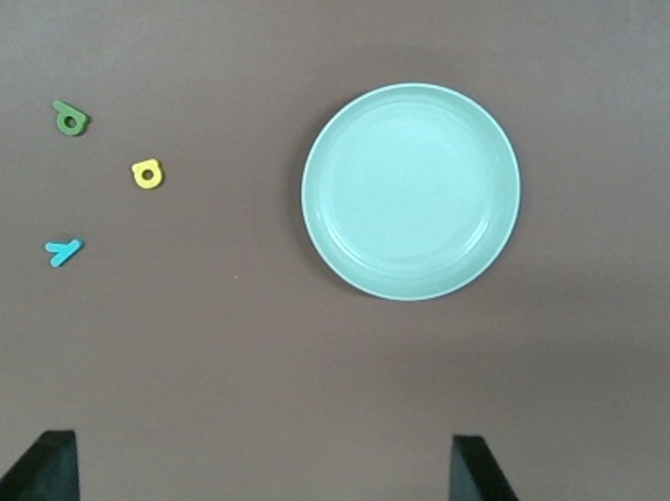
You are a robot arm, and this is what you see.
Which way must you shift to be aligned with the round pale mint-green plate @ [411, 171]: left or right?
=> To center on the round pale mint-green plate @ [411, 171], the arm must translate right.
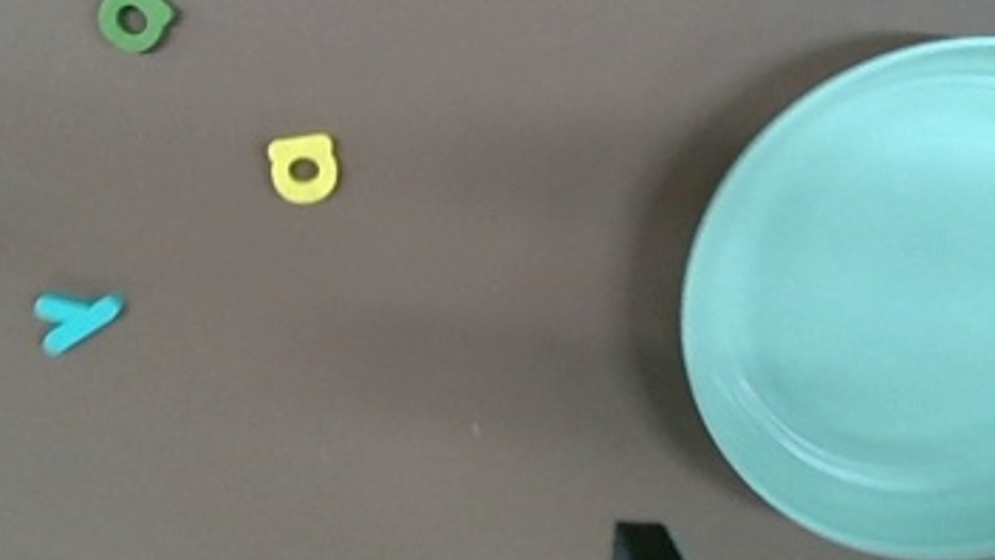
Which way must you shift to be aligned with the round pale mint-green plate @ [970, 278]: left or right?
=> To center on the round pale mint-green plate @ [970, 278], the arm must translate right.
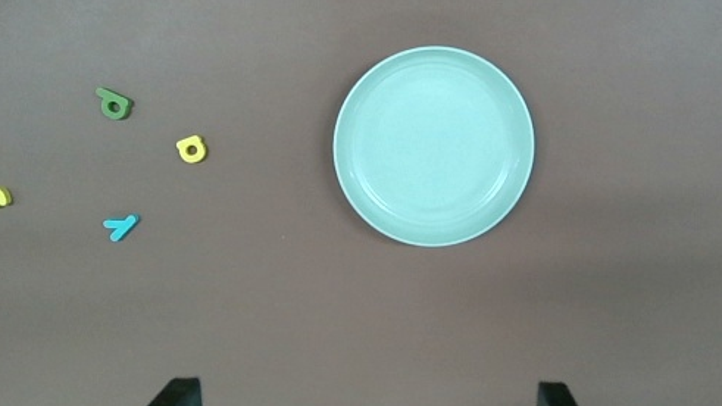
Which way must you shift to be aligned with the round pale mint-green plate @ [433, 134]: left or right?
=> To center on the round pale mint-green plate @ [433, 134], the arm must translate right.
